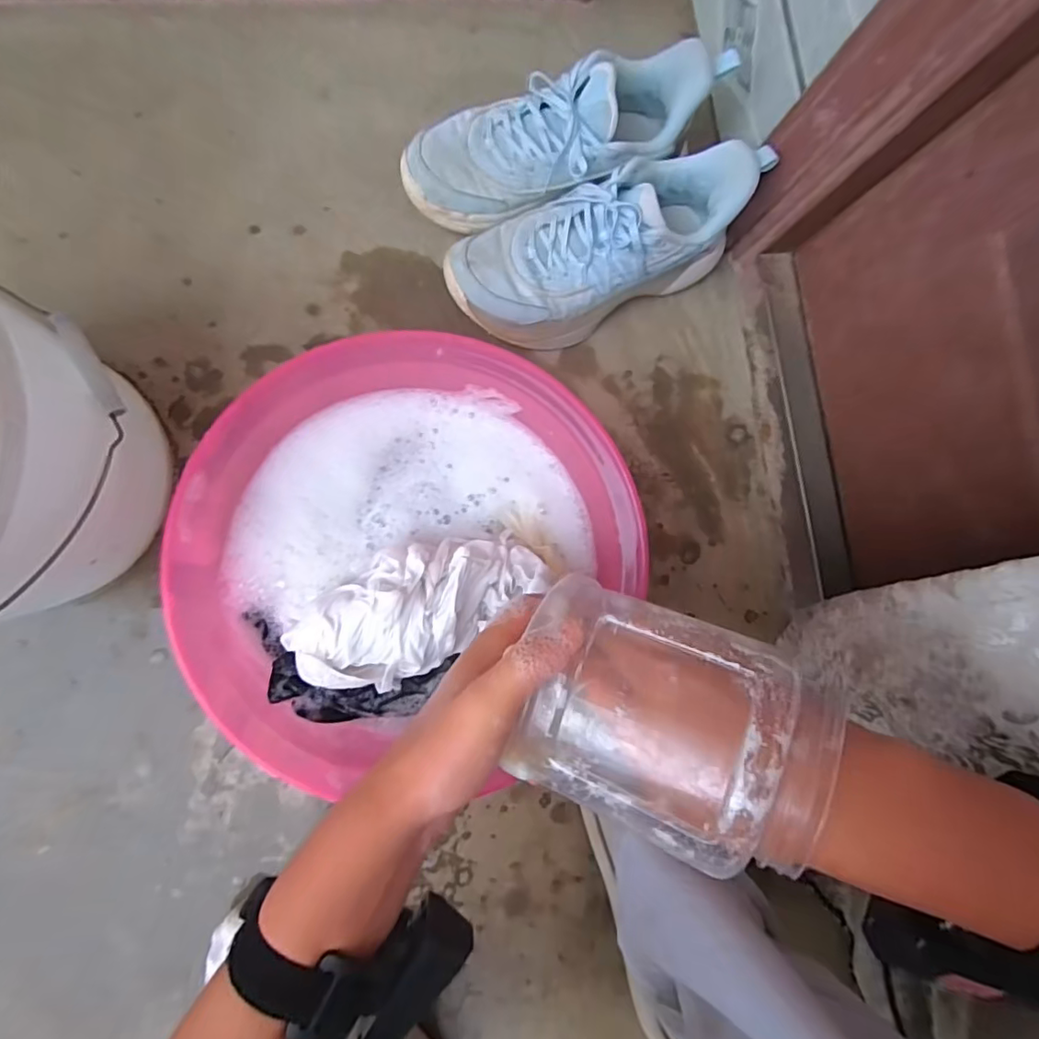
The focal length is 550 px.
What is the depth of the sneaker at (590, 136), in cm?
49.7
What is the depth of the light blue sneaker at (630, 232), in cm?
49.6
